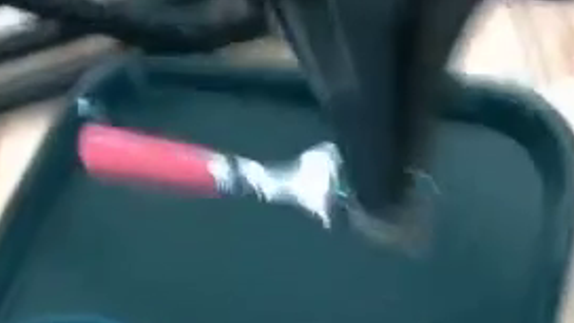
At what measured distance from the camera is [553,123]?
39.4 cm

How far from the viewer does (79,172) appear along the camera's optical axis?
1.701 ft

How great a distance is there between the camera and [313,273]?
1.312 feet

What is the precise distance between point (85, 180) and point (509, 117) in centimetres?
30.7

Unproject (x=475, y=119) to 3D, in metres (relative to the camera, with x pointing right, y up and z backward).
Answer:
(0.121, 0.026, -0.432)

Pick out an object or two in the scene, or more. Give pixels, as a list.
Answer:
- pink-red handle [150,159]

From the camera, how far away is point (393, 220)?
201mm

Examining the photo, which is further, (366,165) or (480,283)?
(480,283)

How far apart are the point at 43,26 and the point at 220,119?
8.89 inches

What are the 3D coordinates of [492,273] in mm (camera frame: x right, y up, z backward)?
(115, -62, -367)

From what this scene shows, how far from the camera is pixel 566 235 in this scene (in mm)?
357

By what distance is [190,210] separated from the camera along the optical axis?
0.463 metres

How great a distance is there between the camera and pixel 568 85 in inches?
16.96

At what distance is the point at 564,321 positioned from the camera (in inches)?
13.54

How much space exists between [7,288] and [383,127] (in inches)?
14.58

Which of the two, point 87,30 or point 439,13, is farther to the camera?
point 87,30

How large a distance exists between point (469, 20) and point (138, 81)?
1.304 feet
